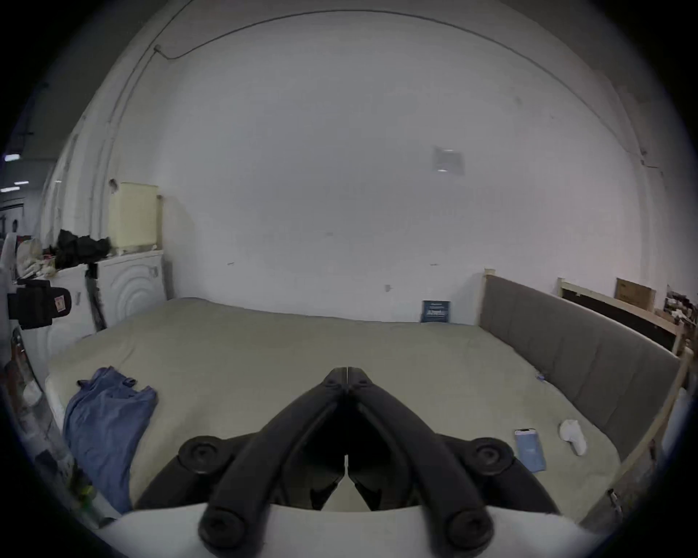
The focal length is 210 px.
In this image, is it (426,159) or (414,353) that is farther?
(426,159)

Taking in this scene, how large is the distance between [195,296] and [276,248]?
30.34 inches

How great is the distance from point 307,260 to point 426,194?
0.773 metres

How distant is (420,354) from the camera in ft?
2.529

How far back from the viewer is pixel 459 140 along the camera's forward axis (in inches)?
37.79

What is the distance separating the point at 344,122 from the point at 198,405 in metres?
1.444

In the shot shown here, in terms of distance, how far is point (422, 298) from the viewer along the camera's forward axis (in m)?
1.152

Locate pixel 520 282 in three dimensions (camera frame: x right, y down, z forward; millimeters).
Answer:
(1170, 18, 1094)

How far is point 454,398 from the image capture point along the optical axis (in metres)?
0.498

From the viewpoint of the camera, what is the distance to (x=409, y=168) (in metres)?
1.025

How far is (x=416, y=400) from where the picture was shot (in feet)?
1.664

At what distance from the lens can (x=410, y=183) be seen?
1042 millimetres

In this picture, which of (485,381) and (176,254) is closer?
(485,381)

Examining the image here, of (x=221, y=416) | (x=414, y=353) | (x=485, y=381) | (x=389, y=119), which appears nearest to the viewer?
(x=221, y=416)

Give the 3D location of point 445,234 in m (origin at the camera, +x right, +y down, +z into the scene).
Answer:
(0.551, -0.257, 1.081)

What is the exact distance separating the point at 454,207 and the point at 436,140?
1.398ft

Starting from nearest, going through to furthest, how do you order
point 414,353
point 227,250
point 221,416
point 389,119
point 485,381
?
point 221,416 → point 485,381 → point 414,353 → point 389,119 → point 227,250

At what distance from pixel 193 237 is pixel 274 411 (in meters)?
1.317

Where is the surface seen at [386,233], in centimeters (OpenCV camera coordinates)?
(20.2, -25.4, 110.0)

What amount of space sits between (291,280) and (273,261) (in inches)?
6.17

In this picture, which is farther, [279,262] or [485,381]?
[279,262]

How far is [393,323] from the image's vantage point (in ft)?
3.634

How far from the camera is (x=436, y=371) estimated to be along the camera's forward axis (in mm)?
647
